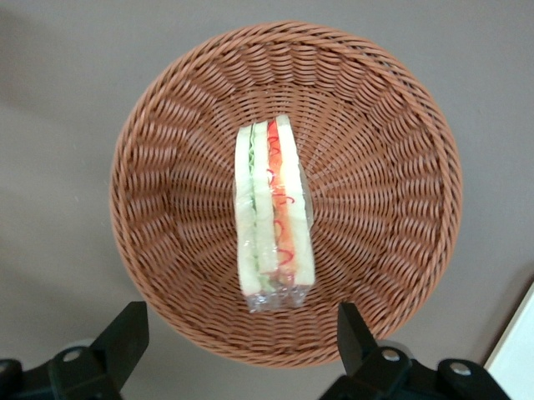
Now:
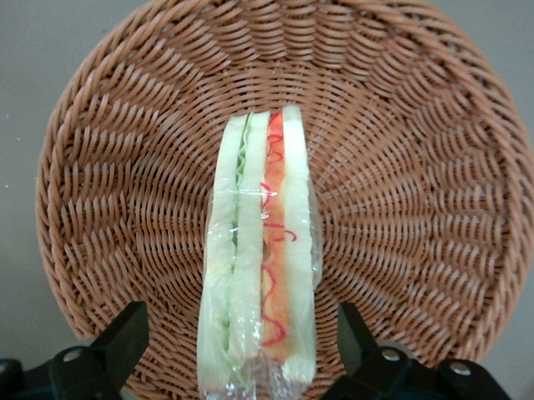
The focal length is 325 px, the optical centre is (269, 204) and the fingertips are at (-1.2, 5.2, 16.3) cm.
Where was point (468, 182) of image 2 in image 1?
[414, 154]
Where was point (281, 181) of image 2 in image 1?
[280, 166]
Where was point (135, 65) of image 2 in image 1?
[171, 100]
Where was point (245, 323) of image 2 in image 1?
[267, 252]
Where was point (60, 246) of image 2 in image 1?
[128, 232]
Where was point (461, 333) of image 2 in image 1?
[423, 265]
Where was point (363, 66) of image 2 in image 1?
[329, 81]
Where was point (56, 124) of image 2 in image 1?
[121, 146]
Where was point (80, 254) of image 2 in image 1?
[142, 239]
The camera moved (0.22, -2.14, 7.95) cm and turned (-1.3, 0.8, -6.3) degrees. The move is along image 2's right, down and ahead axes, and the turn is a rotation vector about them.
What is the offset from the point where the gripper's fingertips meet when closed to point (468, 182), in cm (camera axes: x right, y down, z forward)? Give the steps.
In image 1: (414, 154)
Lens distortion: small
Without the rotation = (414, 154) rotated by (1.3, -0.8, 6.3) degrees = (414, 163)
Parallax in x = 414 - 468 = -54 px
Pixels from centre = 414 - 269 = 145 px
Depth = (focal length * move right - pixels from centre * move ahead) / parallax = (325 * 0.22 - 145 * 7.95) / (-54) = (71.5 - 1152.75) / (-54) = -1081.25 / (-54) = 20.0 cm
Right of the camera: about 12.4 cm
Down from the camera: about -1.4 cm
From the fingertips = (right, down, depth) - fingertips = (12.4, -1.4, 20.0) - (-1.2, 5.2, 16.3) = (13.6, -6.6, 3.7) cm
Between the fingers? no
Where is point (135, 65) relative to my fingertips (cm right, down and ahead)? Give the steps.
In image 1: (171, 100)
Lens distortion: small
Without the rotation = (171, 100) rotated by (1.3, -0.8, 6.3) degrees = (178, 81)
Parallax in x = 178 - 135 = 43 px
Pixels from centre = 178 - 269 = -91 px
Depth = (focal length * move right - pixels from centre * move ahead) / parallax = (325 * 0.22 - (-91) * 7.95) / 43 = (71.5 - (-723.45)) / 43 = 794.95 / 43 = 18.5 cm
Right of the camera = (x - centre x) * depth / focal length = (135 - 269) * 18.5 / 325 = -7.6 cm
Down from the camera = (y - centre y) * depth / focal length = (65 - 204) * 18.5 / 325 = -7.9 cm
From the fingertips = (right, down, depth) - fingertips = (-7.6, -7.9, 18.5) - (-1.2, 5.2, 16.3) = (-6.4, -13.1, 2.2) cm
Between the fingers? no
